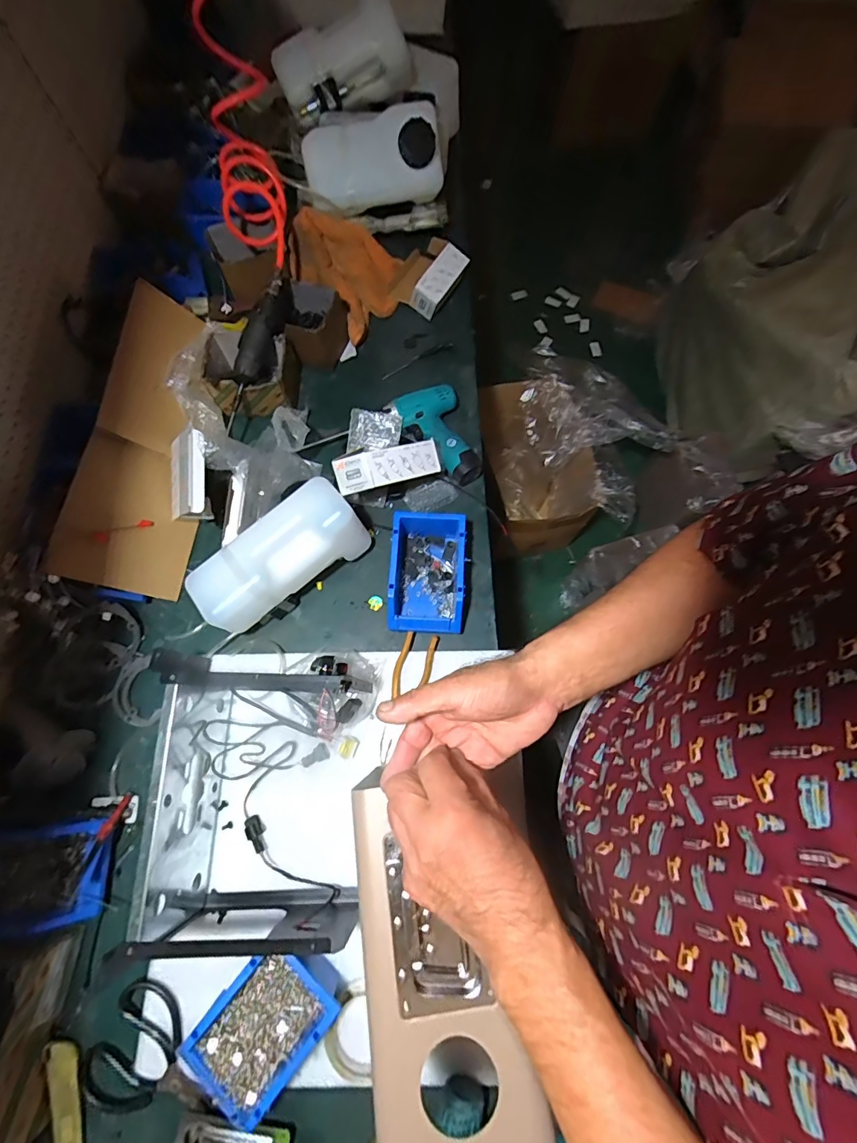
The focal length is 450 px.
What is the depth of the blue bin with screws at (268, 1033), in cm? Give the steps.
Opposite edges: (310, 968), (209, 1098)
Real size ≈ 19.8 cm
Size in the image = √((310 - 209)² + (1098 - 968)²) = 165 px
Depth = focal length × real size / size in the image = 450 × 19.8 / 165 = 54.0 cm
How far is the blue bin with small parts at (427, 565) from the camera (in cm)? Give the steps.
Opposite edges: (430, 513), (425, 633)
Real size ≈ 19.2 cm
Size in the image = √((430 - 425)² + (633 - 513)²) = 120 px
Depth = focal length × real size / size in the image = 450 × 19.2 / 120 = 72.0 cm
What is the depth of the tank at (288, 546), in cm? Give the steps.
Opposite edges: (199, 613), (351, 506)
Real size ≈ 28.4 cm
Size in the image = √((351 - 199)² + (613 - 506)²) = 186 px
Depth = focal length × real size / size in the image = 450 × 28.4 / 186 = 68.7 cm
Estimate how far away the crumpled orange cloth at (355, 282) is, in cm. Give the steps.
Opposite edges: (295, 216), (390, 316)
Real size ≈ 27.1 cm
Size in the image = √((390 - 295)² + (316 - 216)²) = 138 px
Depth = focal length × real size / size in the image = 450 × 27.1 / 138 = 88.4 cm
